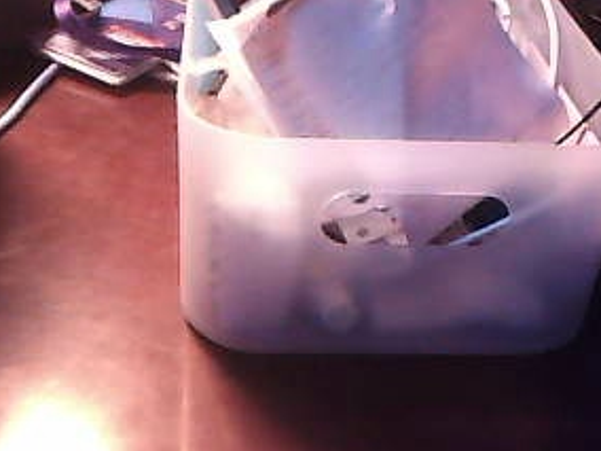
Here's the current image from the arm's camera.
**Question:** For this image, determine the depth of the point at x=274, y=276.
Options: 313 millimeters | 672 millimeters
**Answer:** 313 millimeters

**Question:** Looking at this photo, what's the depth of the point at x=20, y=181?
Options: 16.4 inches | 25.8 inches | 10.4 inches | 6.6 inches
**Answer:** 16.4 inches

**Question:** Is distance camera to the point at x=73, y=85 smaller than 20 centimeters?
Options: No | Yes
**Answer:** No

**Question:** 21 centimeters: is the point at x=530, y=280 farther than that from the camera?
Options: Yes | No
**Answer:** Yes

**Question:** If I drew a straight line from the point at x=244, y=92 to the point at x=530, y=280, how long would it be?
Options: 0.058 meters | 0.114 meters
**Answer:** 0.114 meters

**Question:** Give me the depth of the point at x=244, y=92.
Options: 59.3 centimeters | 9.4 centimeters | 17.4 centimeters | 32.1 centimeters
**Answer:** 32.1 centimeters

